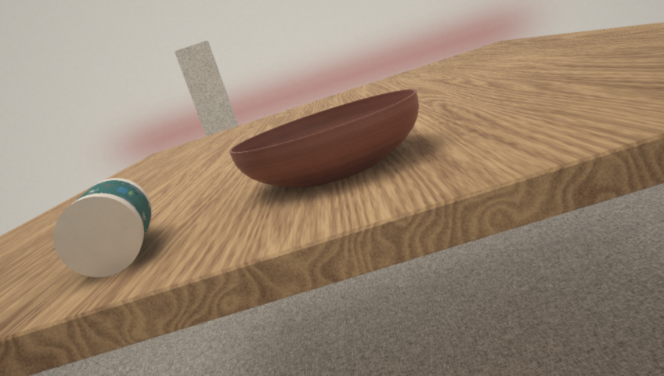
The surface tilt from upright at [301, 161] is 23 deg.
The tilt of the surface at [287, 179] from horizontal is 39 deg.
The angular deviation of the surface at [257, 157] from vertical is 5 deg.
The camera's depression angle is 13 deg.
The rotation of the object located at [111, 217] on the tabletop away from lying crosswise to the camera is 75 deg.
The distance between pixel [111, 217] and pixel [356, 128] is 7.7 in.
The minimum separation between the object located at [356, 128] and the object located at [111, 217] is 3.3 in.
